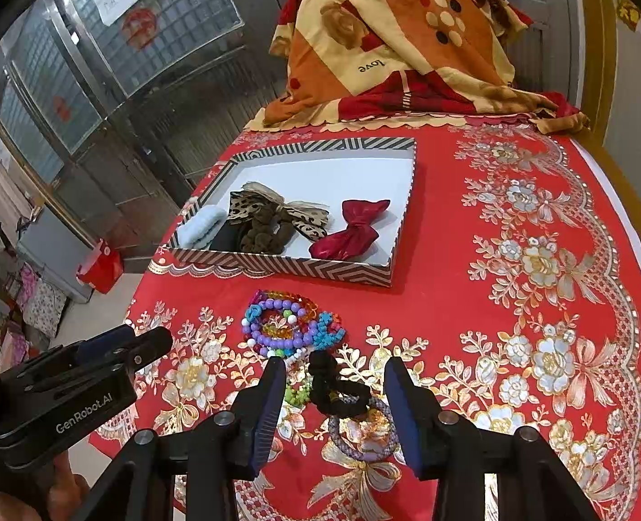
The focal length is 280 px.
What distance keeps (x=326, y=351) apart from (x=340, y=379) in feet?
0.090

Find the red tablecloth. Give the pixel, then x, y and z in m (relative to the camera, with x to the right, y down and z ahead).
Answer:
[441,254], at (0.127, -0.009, 0.274)

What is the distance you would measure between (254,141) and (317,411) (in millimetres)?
578

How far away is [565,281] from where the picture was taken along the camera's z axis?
0.207 metres

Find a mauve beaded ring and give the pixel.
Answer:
[351,434]

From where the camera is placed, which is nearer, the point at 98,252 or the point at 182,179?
the point at 182,179

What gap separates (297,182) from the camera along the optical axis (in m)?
0.419

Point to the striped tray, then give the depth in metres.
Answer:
(283, 265), 0.295 metres

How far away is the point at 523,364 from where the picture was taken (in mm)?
180

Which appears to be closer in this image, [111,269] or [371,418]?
[371,418]

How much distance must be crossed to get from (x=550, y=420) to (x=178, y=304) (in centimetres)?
44.4

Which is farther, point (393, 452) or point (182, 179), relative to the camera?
point (182, 179)

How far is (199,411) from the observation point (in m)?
0.243

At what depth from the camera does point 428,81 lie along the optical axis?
468 millimetres

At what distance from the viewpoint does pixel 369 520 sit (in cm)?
14.3

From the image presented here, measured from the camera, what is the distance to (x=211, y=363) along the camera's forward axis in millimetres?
274

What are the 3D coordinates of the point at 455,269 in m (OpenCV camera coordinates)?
(0.136, 0.006, 0.259)

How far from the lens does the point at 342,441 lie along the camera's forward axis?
0.191 meters

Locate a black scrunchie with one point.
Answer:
(335, 387)

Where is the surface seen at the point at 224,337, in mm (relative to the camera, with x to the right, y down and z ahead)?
(-108, 84, 290)

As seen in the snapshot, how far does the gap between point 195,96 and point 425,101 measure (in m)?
0.818
